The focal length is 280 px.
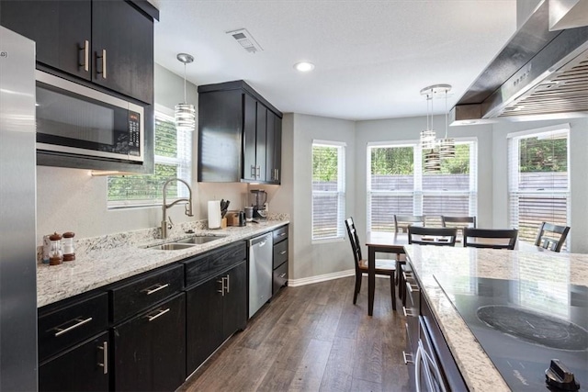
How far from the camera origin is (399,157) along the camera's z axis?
176 inches

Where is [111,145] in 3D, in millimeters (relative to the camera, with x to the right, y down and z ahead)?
(-1018, -282, 1565)

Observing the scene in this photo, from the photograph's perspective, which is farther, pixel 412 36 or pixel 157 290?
pixel 412 36

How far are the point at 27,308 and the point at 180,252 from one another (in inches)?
37.3

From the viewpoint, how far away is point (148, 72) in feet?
5.94

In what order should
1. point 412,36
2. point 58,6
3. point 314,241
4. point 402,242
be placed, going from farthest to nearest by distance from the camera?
point 314,241 > point 402,242 > point 412,36 > point 58,6

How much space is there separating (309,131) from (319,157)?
1.40 ft

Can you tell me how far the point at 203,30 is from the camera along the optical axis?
6.53 ft

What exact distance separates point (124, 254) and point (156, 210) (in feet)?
2.39

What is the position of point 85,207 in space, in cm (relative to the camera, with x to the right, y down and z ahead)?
(-138, 8, 186)

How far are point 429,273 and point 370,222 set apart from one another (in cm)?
325

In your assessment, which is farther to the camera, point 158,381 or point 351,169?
point 351,169

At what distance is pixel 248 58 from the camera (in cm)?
244

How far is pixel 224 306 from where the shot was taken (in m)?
2.33

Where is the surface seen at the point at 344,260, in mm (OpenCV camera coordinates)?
(810, 1040, 4535)

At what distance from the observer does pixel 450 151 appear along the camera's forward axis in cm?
298

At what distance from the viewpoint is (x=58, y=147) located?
4.24 ft

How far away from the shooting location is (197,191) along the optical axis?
3.08 m

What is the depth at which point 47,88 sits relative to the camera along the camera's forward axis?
1.25 m

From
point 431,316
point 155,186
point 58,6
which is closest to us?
point 431,316

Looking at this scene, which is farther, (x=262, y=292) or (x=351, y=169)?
(x=351, y=169)

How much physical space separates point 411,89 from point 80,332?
3.48 m

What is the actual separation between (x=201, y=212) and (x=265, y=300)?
1241 millimetres
